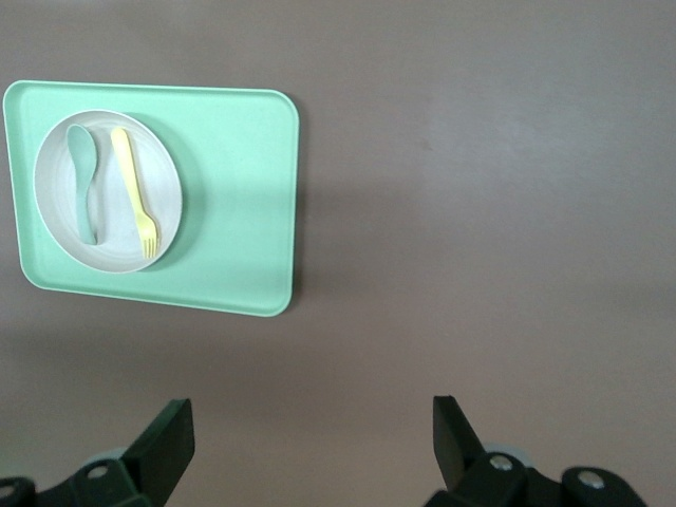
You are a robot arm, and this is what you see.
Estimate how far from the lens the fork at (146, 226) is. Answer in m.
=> It's roughly 0.507 m from the lens.
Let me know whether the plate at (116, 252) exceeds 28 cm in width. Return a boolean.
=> false
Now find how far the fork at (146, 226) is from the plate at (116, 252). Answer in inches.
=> Estimated: 2.4 in.
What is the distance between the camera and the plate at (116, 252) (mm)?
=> Roughly 527 mm from the viewpoint.
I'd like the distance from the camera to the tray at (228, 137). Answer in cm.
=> I'd estimate 47.7 cm.
